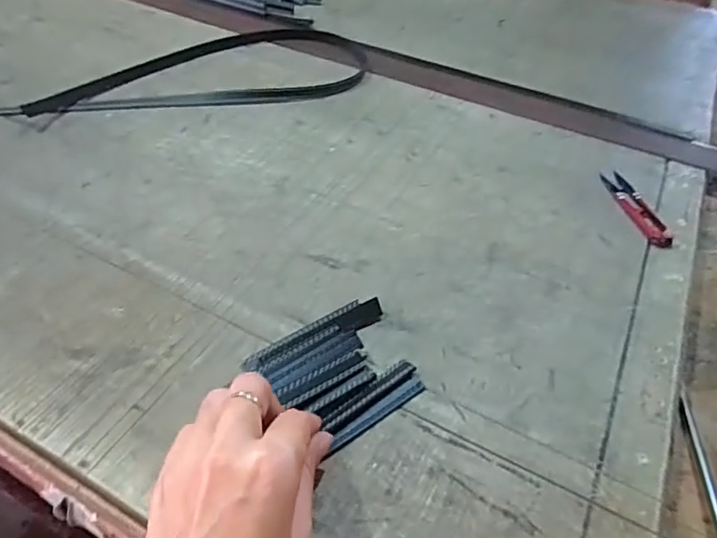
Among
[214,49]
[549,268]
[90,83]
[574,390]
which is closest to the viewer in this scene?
[574,390]

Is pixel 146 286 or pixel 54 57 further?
pixel 54 57

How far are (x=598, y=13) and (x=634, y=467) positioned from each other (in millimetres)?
779

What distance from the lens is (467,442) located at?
31.7 centimetres

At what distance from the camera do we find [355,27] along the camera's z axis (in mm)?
740

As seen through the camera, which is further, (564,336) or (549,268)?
(549,268)

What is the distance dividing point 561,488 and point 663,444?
0.241 ft

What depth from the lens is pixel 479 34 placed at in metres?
0.769

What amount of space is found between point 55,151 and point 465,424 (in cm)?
42.9

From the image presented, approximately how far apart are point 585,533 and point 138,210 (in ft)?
1.263

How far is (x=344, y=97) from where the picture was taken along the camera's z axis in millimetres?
599

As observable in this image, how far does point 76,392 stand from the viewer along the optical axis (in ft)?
1.045

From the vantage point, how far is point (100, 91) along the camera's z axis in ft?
1.843

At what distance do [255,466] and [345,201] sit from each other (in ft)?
0.945

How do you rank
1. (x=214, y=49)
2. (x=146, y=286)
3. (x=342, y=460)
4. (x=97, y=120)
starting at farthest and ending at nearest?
(x=214, y=49)
(x=97, y=120)
(x=146, y=286)
(x=342, y=460)

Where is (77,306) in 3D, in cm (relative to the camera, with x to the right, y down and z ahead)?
(-19.3, 2.6, 36.6)

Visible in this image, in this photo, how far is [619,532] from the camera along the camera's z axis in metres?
0.287

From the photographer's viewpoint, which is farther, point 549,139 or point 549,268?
point 549,139

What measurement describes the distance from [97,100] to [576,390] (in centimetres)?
52.0

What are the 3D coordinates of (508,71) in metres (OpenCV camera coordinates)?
(0.189, -0.250, 0.690)

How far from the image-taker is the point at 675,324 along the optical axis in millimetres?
392

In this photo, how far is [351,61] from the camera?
2.106 ft

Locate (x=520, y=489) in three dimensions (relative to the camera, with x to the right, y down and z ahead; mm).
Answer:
(89, 121, 299)
